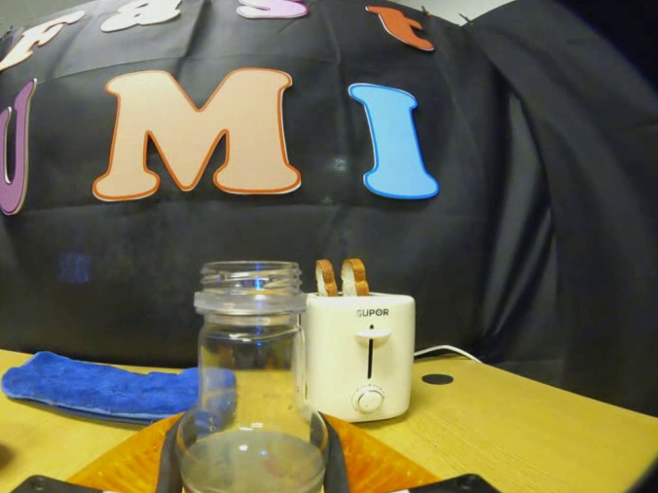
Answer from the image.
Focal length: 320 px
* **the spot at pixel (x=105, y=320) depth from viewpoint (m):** 0.464
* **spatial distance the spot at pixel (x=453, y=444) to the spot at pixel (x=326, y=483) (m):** 0.281
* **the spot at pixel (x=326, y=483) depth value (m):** 0.079
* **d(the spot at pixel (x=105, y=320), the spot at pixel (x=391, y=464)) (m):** 0.591
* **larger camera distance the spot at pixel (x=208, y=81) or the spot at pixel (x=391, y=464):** spot at pixel (x=208, y=81)
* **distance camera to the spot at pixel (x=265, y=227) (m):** 0.551
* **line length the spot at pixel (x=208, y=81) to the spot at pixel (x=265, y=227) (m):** 0.390
